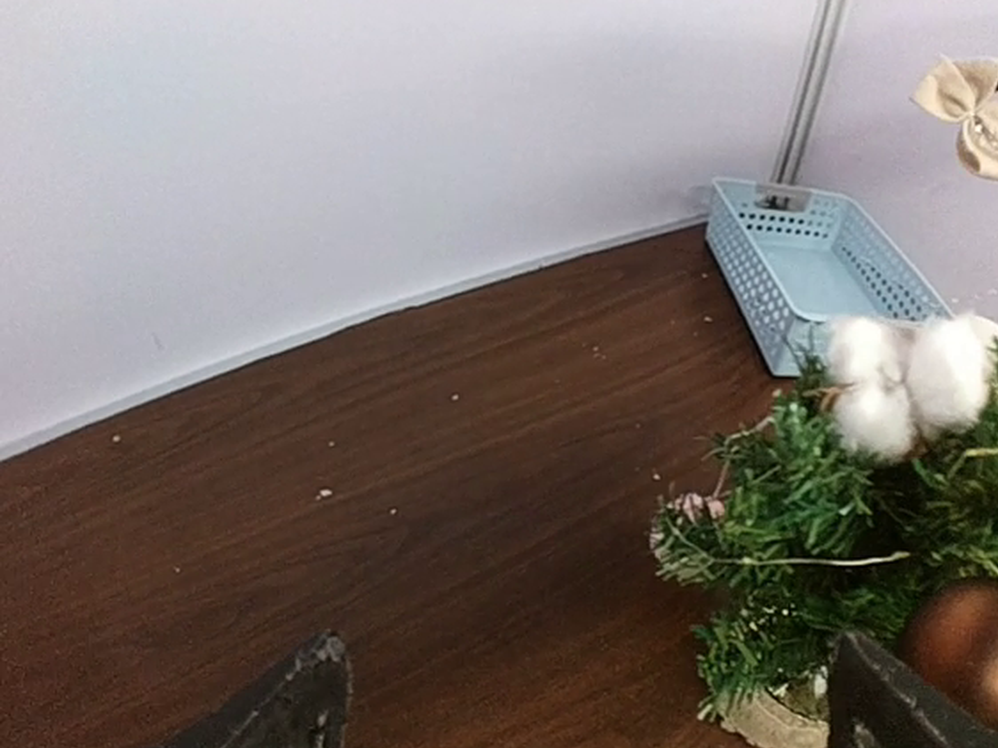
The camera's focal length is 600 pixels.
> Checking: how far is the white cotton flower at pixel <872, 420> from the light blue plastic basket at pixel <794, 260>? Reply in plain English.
The distance separating the white cotton flower at pixel <872, 420> and the light blue plastic basket at pixel <794, 260> is roughly 585 mm.
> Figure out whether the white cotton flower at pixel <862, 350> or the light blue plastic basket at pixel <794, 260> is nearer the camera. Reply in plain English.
Between the light blue plastic basket at pixel <794, 260> and the white cotton flower at pixel <862, 350>, the one more in the foreground is the white cotton flower.
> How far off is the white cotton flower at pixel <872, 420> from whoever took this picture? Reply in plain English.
The z-distance from the camera to the white cotton flower at pixel <872, 420> is 200 mm.
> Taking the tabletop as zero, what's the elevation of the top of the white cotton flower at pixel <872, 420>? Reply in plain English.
The top of the white cotton flower at pixel <872, 420> is 231 mm above the tabletop.
